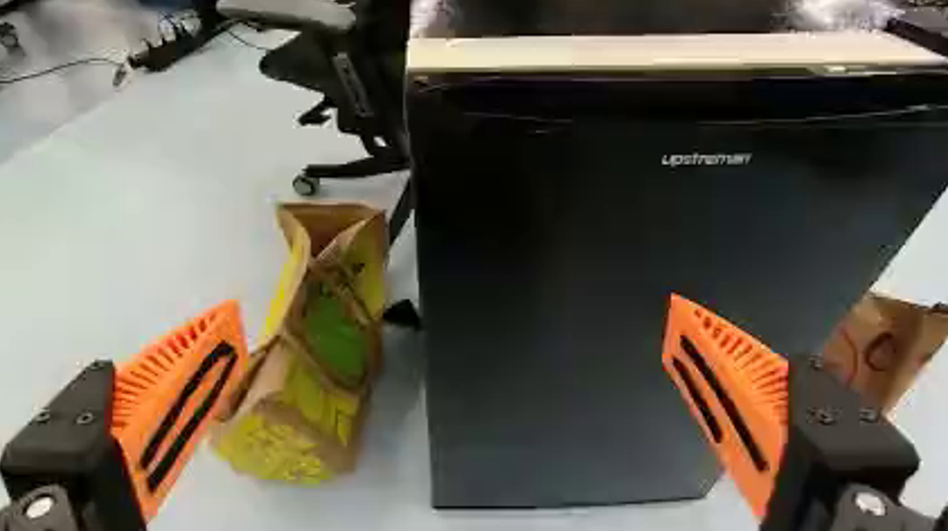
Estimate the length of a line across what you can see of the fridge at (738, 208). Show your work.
True span ~ 44.9 cm
Opposite edges: (418, 222), (935, 201)
Apparent span = sqrt((935 - 418)**2 + (222 - 201)**2) = 517 px
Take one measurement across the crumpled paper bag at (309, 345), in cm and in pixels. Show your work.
True span ~ 48.3 cm
Opposite edges: (275, 479), (346, 202)
Apparent span = sqrt((346 - 275)**2 + (479 - 202)**2) = 286 px
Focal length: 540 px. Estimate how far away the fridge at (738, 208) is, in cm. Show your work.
Depth = focal length * true span / apparent span = 540 * 44.9 / 517 = 46.9 cm
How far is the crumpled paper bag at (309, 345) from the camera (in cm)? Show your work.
Depth = focal length * true span / apparent span = 540 * 48.3 / 286 = 91.2 cm
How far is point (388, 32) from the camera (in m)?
0.894
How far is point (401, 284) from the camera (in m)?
1.250
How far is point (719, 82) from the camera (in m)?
0.388
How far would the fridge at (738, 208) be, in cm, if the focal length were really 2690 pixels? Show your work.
Depth = focal length * true span / apparent span = 2690 * 44.9 / 517 = 233.6 cm
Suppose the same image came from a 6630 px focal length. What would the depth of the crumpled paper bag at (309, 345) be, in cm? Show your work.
Depth = focal length * true span / apparent span = 6630 * 48.3 / 286 = 1119.7 cm
